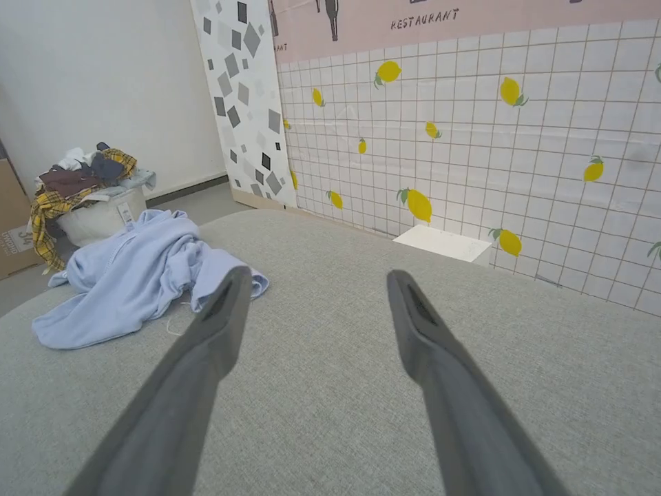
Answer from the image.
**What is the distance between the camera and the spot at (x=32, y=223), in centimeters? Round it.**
122

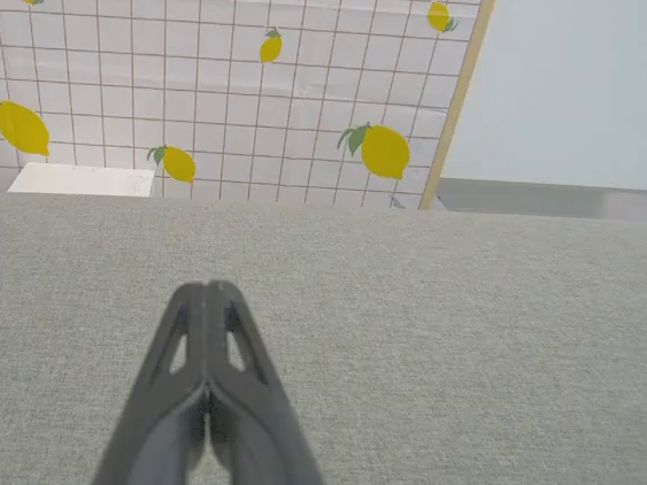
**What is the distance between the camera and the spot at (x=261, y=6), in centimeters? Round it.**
81

